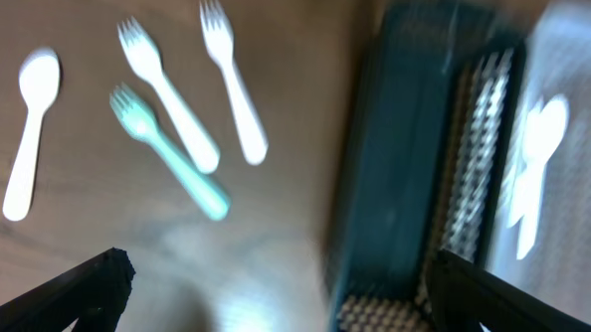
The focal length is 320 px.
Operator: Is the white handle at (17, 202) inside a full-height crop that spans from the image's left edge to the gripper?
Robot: yes
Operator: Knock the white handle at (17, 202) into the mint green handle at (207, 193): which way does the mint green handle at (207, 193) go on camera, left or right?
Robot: right
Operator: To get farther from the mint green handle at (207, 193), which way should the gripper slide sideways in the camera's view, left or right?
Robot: right
